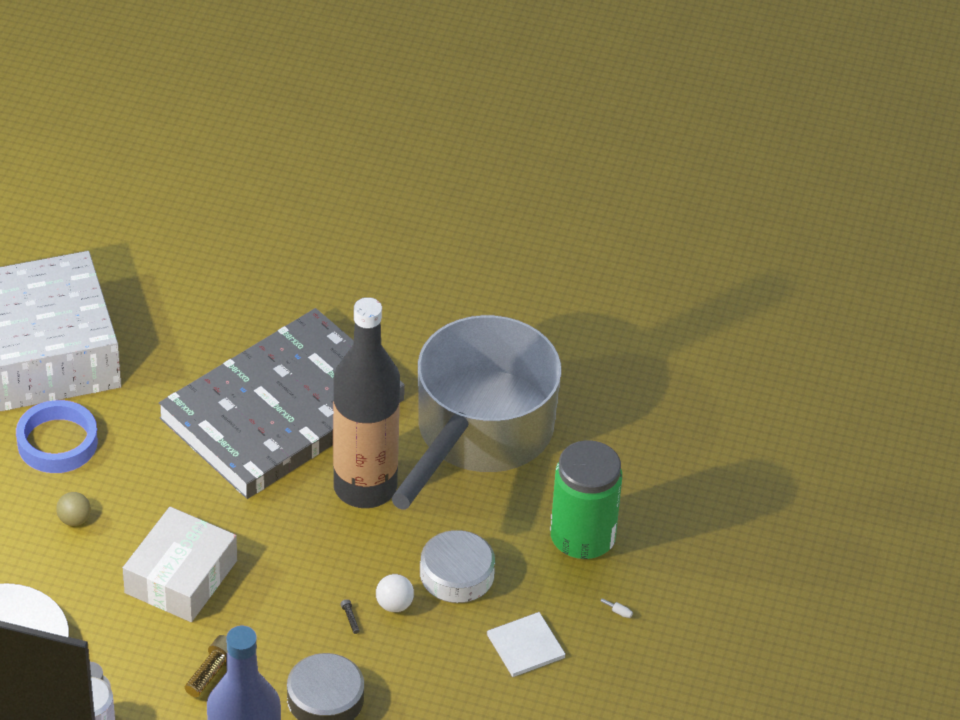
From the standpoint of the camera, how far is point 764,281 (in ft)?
12.459

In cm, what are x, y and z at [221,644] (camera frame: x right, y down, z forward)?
(-28.8, 31.7, 333.4)

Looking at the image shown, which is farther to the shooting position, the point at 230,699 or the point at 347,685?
the point at 347,685

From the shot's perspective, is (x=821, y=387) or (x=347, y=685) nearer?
(x=347, y=685)

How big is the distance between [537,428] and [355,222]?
459mm

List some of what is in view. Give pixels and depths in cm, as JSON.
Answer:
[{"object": "bolt", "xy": [350, 615], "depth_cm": 339.6}, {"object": "book", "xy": [264, 404], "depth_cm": 358.5}]

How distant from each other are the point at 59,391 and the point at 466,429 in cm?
50.1

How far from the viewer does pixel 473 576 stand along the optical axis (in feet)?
11.184

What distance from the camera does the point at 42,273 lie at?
3648mm

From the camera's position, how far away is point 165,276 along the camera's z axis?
12.348 feet

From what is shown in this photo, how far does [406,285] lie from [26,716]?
1.030m

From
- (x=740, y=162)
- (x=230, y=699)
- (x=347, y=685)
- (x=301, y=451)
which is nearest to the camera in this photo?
(x=230, y=699)

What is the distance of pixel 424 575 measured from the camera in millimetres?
3423

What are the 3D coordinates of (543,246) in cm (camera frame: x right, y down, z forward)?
(8.1, -14.5, 382.5)

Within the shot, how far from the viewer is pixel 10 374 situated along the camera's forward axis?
355.8cm

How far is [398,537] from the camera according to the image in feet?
11.447

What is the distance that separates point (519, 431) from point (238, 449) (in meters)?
0.333

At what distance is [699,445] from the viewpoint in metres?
3.604
